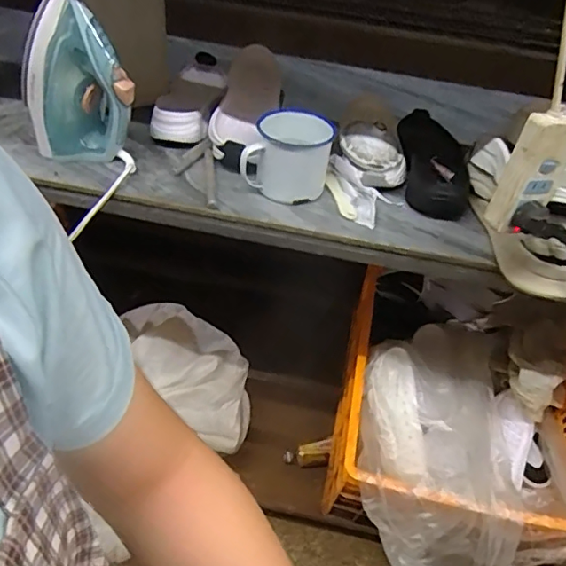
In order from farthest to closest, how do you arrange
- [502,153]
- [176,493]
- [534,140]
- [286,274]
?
[286,274] > [502,153] > [534,140] > [176,493]

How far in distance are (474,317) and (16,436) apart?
125.3 cm

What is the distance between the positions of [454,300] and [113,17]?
98.9 cm

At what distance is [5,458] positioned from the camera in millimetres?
200

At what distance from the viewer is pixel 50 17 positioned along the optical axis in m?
0.650

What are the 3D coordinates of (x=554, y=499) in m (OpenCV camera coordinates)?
(0.499, 0.398, 0.963)

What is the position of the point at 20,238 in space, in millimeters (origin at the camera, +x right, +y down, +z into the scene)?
(-102, -17, 204)

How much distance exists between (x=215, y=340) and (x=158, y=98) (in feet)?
2.214

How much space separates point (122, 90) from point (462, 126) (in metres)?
0.645

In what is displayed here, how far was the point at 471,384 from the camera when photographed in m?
1.056

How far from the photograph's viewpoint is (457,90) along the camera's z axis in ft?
3.643

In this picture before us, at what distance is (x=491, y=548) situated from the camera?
3.040ft

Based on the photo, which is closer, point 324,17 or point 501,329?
point 501,329

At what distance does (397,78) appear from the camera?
3.686 feet

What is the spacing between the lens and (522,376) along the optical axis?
37.45 inches

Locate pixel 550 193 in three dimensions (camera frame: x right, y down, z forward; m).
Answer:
(0.290, -0.097, 0.567)

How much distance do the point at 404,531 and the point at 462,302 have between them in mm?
615

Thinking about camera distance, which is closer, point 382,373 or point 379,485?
point 379,485

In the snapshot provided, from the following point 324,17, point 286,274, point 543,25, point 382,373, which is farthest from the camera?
point 324,17

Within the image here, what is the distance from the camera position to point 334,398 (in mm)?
1500

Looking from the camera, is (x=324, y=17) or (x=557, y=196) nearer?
(x=557, y=196)

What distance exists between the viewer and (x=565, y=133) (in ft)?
1.669

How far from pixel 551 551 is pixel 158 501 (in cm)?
86.7
